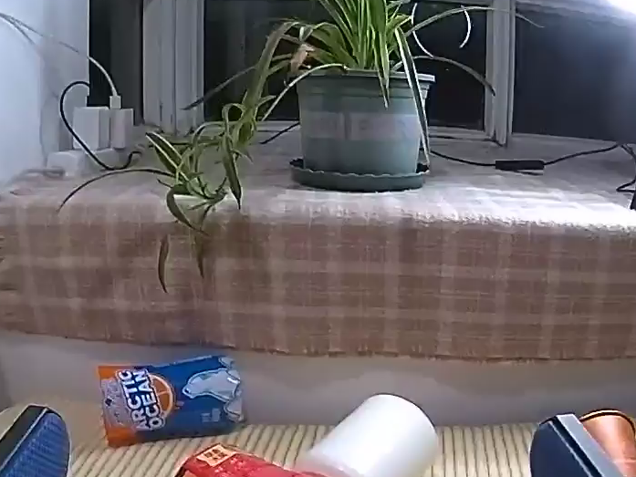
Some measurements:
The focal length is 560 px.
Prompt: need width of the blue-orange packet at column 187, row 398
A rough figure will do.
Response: 6 centimeters, roughly.

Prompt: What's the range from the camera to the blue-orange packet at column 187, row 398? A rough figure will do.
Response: About 45 centimeters from the camera.

